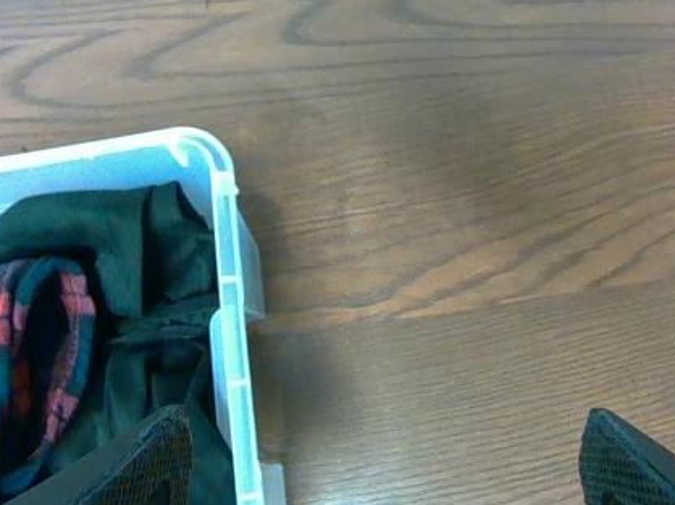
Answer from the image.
Q1. Do you need to move left to be aligned with the dark fleece garment seen at (x=136, y=236)? Yes or no?
A1. Yes.

Q2. gripper pushed 300 mm where it points... still short of the dark fleece garment seen at (x=136, y=236)? Yes or no?
A2. No.

